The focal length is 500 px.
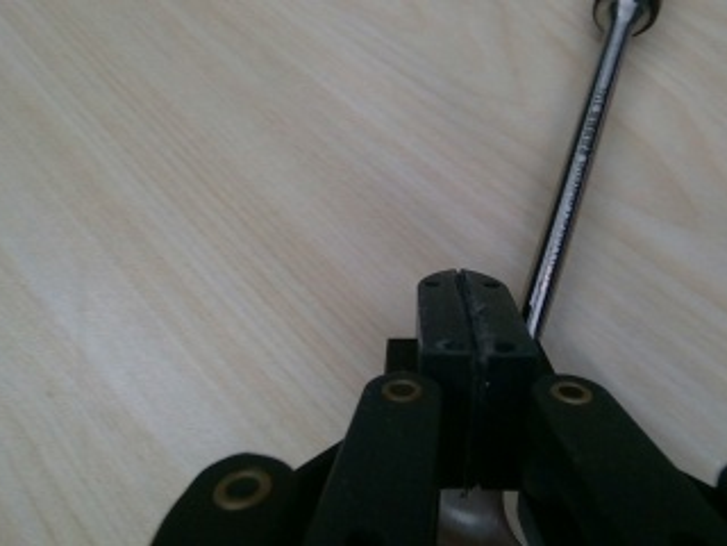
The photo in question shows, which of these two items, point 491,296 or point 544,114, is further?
point 544,114

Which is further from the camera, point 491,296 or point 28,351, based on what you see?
point 28,351

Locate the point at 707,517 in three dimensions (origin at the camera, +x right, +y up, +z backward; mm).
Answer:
(34, -24, -45)

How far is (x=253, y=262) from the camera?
0.129 meters

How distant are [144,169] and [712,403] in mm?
156

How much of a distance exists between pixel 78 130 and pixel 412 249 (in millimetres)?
101

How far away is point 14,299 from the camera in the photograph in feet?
0.437

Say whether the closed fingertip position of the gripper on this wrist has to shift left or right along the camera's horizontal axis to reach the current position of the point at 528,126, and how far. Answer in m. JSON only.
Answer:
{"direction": "right", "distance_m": 0.027}

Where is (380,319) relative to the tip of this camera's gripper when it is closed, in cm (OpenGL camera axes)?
(-1.5, -0.5, -1.0)

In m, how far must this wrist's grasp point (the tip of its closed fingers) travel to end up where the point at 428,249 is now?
0.019

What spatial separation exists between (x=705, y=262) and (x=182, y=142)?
0.143 metres

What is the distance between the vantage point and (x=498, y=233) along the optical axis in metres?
0.125

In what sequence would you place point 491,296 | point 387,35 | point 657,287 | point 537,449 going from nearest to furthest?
point 537,449 < point 491,296 < point 657,287 < point 387,35

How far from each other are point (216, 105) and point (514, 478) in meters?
0.125

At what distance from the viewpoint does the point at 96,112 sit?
5.85 inches

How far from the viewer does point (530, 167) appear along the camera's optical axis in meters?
0.130

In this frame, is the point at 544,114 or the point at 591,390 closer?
the point at 591,390

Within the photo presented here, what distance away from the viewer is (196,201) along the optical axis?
0.136 m

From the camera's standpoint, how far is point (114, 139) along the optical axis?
14.5cm

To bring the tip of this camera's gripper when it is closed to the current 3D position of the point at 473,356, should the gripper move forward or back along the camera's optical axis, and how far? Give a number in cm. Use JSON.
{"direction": "back", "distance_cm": 3.8}

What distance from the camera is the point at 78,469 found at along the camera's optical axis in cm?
11.8

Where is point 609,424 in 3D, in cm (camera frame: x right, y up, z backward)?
(3.1, -1.9, -6.0)

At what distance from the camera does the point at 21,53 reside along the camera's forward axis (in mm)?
158

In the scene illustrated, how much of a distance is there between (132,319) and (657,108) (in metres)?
0.151

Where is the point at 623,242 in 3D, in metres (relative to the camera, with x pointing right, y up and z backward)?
(0.067, 0.008, -0.120)

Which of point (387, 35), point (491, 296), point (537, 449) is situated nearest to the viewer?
point (537, 449)

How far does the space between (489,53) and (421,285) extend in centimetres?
8.7
